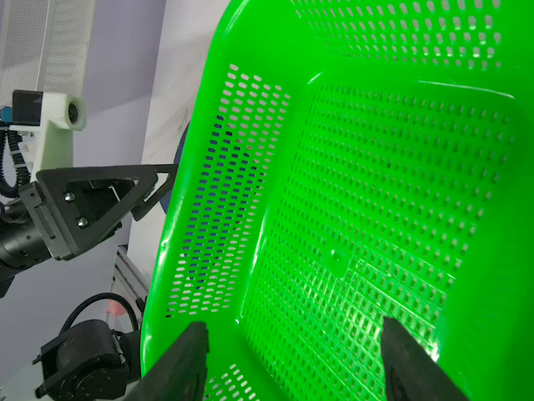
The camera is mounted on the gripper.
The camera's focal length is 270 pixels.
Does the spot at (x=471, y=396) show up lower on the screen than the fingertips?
Yes.
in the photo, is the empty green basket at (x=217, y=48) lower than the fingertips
No.
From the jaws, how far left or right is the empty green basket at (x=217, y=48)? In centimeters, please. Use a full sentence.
To line the gripper up with the empty green basket at (x=217, y=48), it needs to move 6 centimeters left.
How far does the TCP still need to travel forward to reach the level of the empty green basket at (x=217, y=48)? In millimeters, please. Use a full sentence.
In the gripper's forward direction, the gap from the tips to the empty green basket at (x=217, y=48) measures 181 millimeters.
